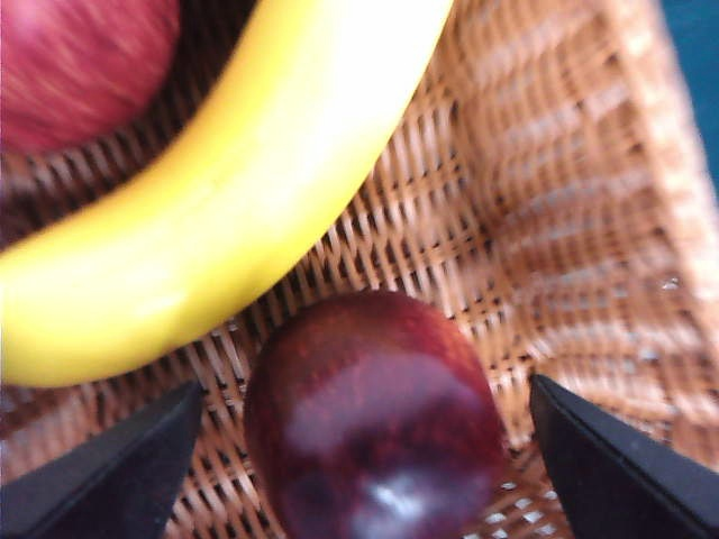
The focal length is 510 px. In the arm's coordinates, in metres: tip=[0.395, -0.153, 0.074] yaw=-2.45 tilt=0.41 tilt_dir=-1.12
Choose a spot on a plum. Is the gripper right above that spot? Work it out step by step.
Plum: pixel (376, 416)
Spot straight below the gripper: (372, 392)
Offset right in the image ≈ -0.001 m
Offset up in the image ≈ -0.002 m
Image right, in the arm's axes = (cos(yaw), sin(yaw)) = (cos(-2.45), sin(-2.45)) = (-0.770, -0.638)
Image up, in the arm's axes = (-sin(yaw), cos(yaw)) = (0.638, -0.770)
Move = offset right × image right + offset up × image up = -0.001 × (-0.770, -0.638) + (-0.002) × (0.638, -0.770) = (-0.001, 0.002) m
New position = tip + move = (0.395, -0.153) + (-0.001, 0.002) = (0.394, -0.151) m
Distance to move = √((-0.001)² + 0.002²) = 0.002 m
Lined up (within 0.02 m)? 0.002 < 0.02, so yes
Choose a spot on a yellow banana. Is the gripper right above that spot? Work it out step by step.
Yellow banana: pixel (215, 213)
Spot straight below the gripper: (372, 392)
Offset right in the image ≈ -0.036 m
Offset up in the image ≈ 0.043 m
Image right, in the arm's axes = (cos(yaw), sin(yaw)) = (cos(-2.45), sin(-2.45)) = (-0.770, -0.638)
Image up, in the arm's axes = (-sin(yaw), cos(yaw)) = (0.638, -0.770)
Move = offset right × image right + offset up × image up = -0.036 × (-0.770, -0.638) + 0.043 × (0.638, -0.770) = (0.055, -0.010) m
New position = tip + move = (0.395, -0.153) + (0.055, -0.010) = (0.450, -0.163) m
Distance to move = √(0.055² + (-0.010)²) = 0.056 m
Lined up (within 0.02 m)? 0.056 ≥ 0.02, so no
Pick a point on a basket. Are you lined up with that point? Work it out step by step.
Basket: pixel (561, 226)
Spot straight below the gripper: (372, 392)
Offset right in the image ≈ 0.054 m
Offset up in the image ≈ 0.043 m
Image right, in the arm's axes = (cos(yaw), sin(yaw)) = (cos(-2.45), sin(-2.45)) = (-0.770, -0.638)
Image up, in the arm's axes = (-sin(yaw), cos(yaw)) = (0.638, -0.770)
Move = offset right × image right + offset up × image up = 0.054 × (-0.770, -0.638) + 0.043 × (0.638, -0.770) = (-0.014, -0.068) m
New position = tip + move = (0.395, -0.153) + (-0.014, -0.068) = (0.381, -0.221) m
Distance to move = √((-0.014)² + (-0.068)²) = 0.069 m
Lined up (within 0.02 m)? 0.069 ≥ 0.02, so no
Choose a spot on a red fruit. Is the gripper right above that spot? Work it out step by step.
Red fruit: pixel (79, 62)
Spot straight below the gripper: (372, 392)
Offset right in the image ≈ -0.059 m
Offset up in the image ≈ 0.070 m
Image right, in the arm's axes = (cos(yaw), sin(yaw)) = (cos(-2.45), sin(-2.45)) = (-0.770, -0.638)
Image up, in the arm's axes = (-sin(yaw), cos(yaw)) = (0.638, -0.770)
Move = offset right × image right + offset up × image up = -0.059 × (-0.770, -0.638) + 0.070 × (0.638, -0.770) = (0.090, -0.016) m
New position = tip + move = (0.395, -0.153) + (0.090, -0.016) = (0.485, -0.169) m
Distance to move = √(0.090² + (-0.016)²) = 0.091 m
Lined up (within 0.02 m)? 0.091 ≥ 0.02, so no
